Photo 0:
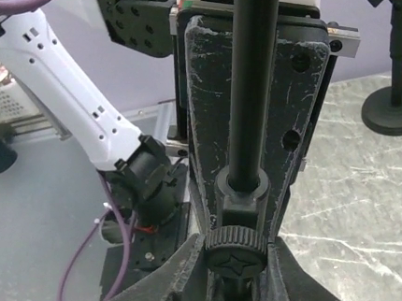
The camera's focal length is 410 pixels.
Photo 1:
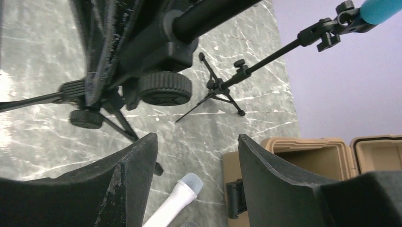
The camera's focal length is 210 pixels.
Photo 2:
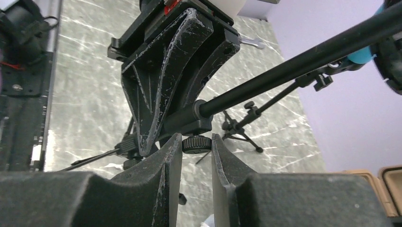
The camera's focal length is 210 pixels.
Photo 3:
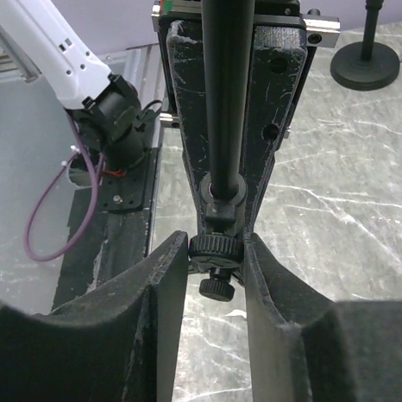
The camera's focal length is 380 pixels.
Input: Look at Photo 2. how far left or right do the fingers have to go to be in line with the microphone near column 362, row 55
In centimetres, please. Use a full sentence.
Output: The side offset from the fingertips to the microphone near column 362, row 55 works out to 20.0 centimetres to the right.
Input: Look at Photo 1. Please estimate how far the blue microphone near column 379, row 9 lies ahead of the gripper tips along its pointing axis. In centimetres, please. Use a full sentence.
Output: The blue microphone near column 379, row 9 lies ahead of the gripper tips, along the gripper axis, by 14.5 centimetres.
